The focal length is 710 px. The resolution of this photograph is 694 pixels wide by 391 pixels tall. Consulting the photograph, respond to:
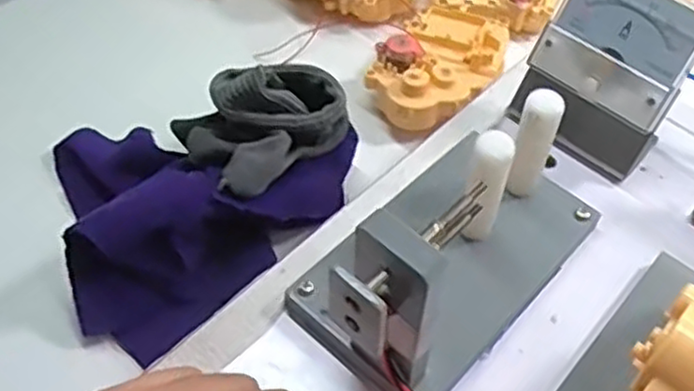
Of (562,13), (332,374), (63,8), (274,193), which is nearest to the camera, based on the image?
(332,374)

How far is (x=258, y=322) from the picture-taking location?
274 mm

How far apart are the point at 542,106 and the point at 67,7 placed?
0.40m

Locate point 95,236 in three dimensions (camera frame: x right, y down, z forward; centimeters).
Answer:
(-11.0, 1.8, 32.4)

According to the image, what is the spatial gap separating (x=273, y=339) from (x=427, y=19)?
264 mm

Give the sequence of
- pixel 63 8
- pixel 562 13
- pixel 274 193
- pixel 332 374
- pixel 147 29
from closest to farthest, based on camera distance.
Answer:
pixel 332 374
pixel 562 13
pixel 274 193
pixel 63 8
pixel 147 29

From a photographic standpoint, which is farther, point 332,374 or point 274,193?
point 274,193

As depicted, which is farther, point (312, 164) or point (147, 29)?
point (147, 29)

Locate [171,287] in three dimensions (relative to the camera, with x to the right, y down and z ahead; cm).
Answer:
(-8.2, 4.3, 34.5)

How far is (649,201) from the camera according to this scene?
0.32 m

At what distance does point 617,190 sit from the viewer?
318mm

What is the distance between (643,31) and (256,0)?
1.009 ft

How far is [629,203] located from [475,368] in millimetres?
113

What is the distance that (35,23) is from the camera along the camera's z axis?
521 mm

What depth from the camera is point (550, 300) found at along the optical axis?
283 mm

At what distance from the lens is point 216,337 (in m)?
0.27

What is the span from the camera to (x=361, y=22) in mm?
501

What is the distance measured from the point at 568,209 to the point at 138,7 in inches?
15.65

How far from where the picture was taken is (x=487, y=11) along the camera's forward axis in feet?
1.55

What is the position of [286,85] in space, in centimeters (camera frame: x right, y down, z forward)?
(-3.0, -5.5, 35.9)

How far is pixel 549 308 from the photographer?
28.1cm

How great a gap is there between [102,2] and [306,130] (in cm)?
27.6

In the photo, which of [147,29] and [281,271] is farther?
[147,29]
